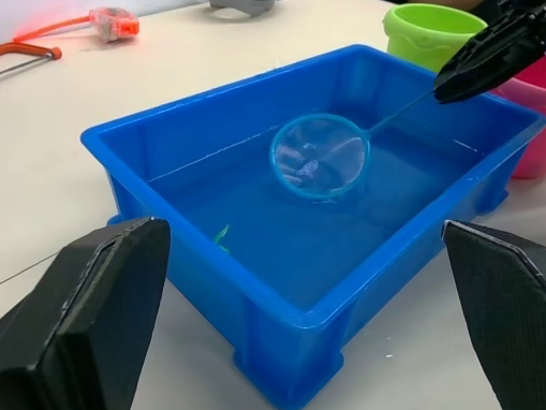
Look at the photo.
Along the camera's viewing axis, the point at [255, 409] is 8.6 inches out.
Seen from the camera, of the point at [348, 188] and the point at [398, 348] the further one is the point at [348, 188].
The z-distance from the camera to the point at [217, 346] is 9.6 inches.
Along the camera's viewing axis, the point at [177, 217] is 8.3 inches out.
Relative to the camera, the point at [286, 335] sits at a depth of 7.2 inches.
The distance separating the point at [348, 188] and the point at [177, 217] is roughly 5.8 inches.
The estimated depth of the point at [527, 309] from the camera is 2.6 inches.
